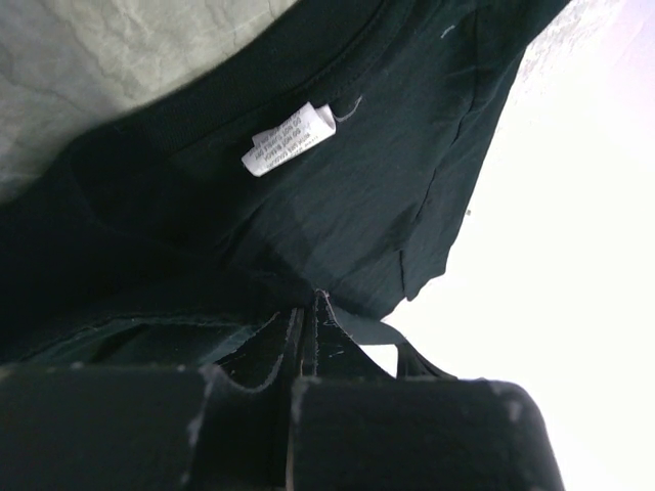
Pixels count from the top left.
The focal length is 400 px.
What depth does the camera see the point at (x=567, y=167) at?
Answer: 19.0 inches.
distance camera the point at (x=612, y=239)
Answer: 19.3 inches.
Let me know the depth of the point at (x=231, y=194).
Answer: 5.8 inches.
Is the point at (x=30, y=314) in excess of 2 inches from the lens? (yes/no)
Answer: Yes.
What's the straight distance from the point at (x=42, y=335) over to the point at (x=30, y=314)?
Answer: 0.3 inches.
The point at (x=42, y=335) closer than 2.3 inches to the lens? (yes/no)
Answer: No.
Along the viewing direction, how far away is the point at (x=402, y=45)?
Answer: 5.6 inches.
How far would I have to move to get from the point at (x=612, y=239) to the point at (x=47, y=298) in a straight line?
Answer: 22.6 inches.
